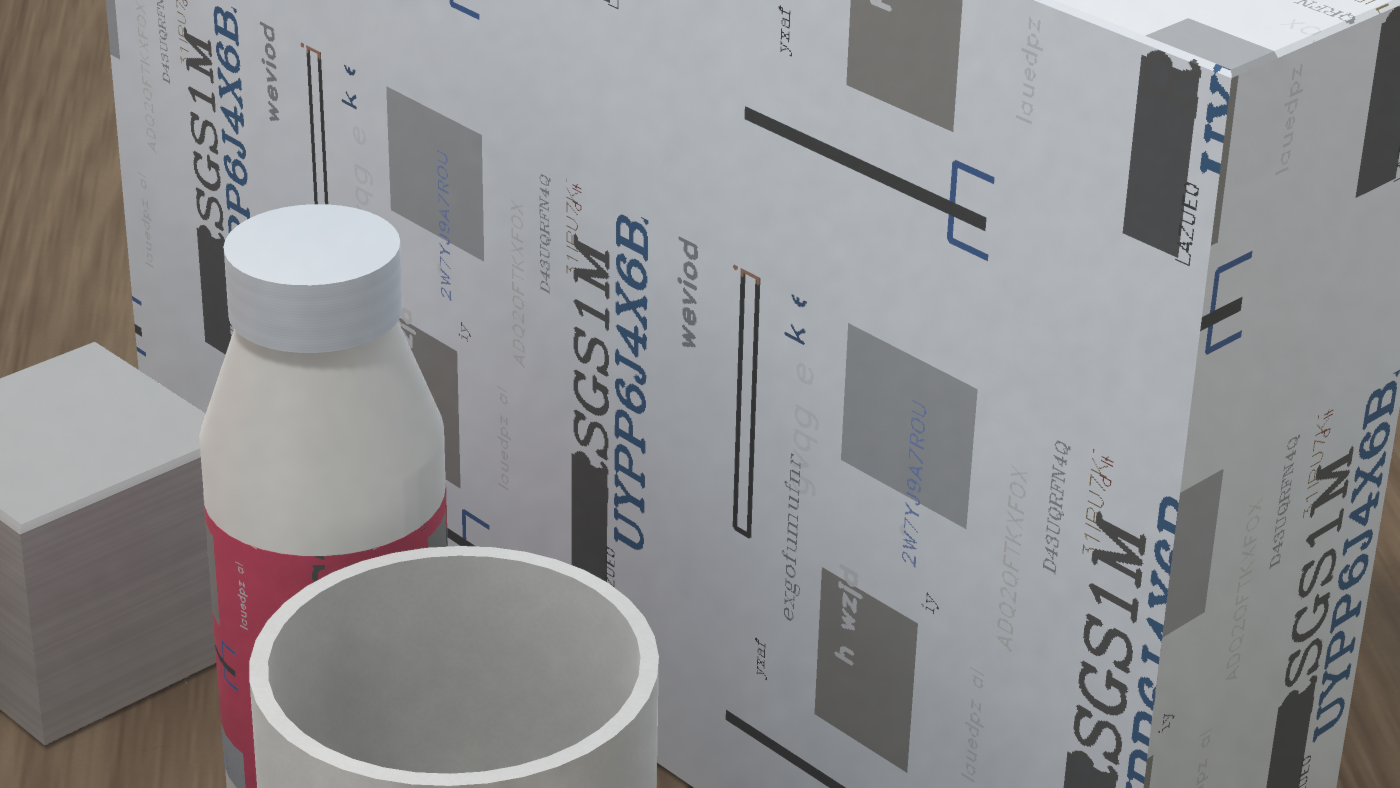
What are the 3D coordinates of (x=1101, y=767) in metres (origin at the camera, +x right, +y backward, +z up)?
(0.066, -0.475, -0.061)

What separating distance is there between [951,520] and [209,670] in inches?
7.39

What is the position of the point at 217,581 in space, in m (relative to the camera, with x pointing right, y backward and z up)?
(-0.086, -0.518, -0.034)

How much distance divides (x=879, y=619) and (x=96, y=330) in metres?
0.286

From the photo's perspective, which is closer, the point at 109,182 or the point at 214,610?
the point at 214,610

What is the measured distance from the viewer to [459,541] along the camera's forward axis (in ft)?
1.965

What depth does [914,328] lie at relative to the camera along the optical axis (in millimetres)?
473

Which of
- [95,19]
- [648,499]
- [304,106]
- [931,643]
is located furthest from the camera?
[95,19]

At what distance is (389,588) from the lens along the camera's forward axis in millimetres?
498

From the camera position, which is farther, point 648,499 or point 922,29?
point 648,499

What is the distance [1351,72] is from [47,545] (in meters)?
0.266

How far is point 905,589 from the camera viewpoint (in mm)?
497

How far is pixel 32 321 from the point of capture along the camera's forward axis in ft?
2.372

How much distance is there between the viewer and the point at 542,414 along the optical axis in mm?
561

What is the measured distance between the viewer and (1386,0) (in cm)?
42.9

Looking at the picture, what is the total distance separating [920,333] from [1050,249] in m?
0.036

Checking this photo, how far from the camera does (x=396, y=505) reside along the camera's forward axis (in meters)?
0.504

